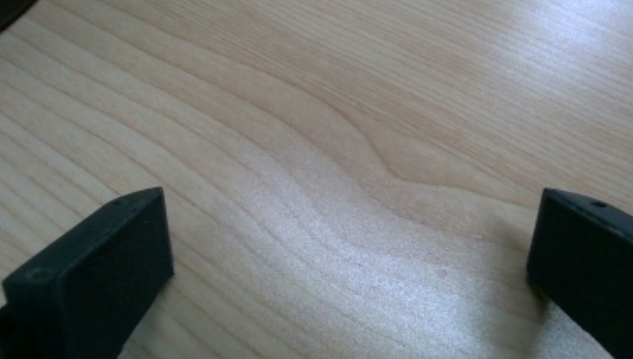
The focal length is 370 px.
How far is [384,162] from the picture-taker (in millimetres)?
112

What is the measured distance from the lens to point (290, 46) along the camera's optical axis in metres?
0.132

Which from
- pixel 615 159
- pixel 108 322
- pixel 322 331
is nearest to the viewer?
pixel 108 322

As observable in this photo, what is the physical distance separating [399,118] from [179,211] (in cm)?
7.4

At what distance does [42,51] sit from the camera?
0.432 ft

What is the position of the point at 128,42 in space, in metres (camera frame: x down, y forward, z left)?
(-0.050, 0.133, 0.069)

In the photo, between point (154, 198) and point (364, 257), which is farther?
point (364, 257)

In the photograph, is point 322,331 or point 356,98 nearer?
point 322,331

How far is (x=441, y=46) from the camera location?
0.132 meters

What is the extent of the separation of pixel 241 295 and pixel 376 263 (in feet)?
0.120

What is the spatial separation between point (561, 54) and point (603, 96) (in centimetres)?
2.1

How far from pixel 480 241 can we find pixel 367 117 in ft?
0.166

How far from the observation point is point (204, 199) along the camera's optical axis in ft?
0.349

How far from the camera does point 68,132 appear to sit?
0.382 ft

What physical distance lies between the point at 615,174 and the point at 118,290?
136 mm

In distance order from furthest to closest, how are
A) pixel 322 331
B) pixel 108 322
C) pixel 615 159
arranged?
pixel 615 159
pixel 322 331
pixel 108 322

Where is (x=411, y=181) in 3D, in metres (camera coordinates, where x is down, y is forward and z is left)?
(0.001, 0.109, -0.028)

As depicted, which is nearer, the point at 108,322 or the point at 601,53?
the point at 108,322

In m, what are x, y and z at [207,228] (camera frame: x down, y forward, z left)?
(0.014, 0.103, 0.031)

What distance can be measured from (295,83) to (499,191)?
7.3 centimetres

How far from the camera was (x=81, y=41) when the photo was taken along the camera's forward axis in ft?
0.439

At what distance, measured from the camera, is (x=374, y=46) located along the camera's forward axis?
0.132 metres

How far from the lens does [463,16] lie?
139mm
